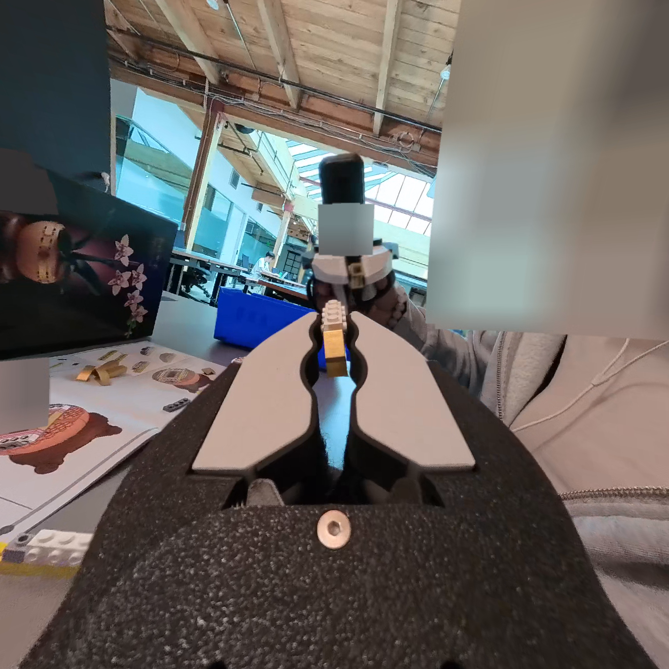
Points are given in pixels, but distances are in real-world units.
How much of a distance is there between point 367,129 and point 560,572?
16.499ft

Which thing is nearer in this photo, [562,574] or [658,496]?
[562,574]

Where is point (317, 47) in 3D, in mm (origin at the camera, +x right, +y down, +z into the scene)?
(-199, -3316, 3244)

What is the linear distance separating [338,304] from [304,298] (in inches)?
74.18

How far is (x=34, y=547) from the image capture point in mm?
122

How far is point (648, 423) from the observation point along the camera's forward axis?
0.162 meters

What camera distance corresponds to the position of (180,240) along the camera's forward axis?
144.12 inches

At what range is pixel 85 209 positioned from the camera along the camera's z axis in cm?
30.3

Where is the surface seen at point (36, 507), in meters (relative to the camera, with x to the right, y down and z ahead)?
(-0.161, 0.094, 0.152)

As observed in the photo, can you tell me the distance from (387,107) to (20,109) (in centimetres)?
459.1

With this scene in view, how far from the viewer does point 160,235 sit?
1.366 feet

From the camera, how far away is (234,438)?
0.070 meters

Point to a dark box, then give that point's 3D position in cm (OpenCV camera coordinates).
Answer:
(83,275), at (-28.9, -6.8, 32.3)

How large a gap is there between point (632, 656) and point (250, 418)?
7.7 cm

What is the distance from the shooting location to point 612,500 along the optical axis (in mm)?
149

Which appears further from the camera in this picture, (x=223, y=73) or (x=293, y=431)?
(x=223, y=73)

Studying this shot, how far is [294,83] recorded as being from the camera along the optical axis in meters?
3.424

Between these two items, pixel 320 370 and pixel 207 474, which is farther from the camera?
pixel 320 370
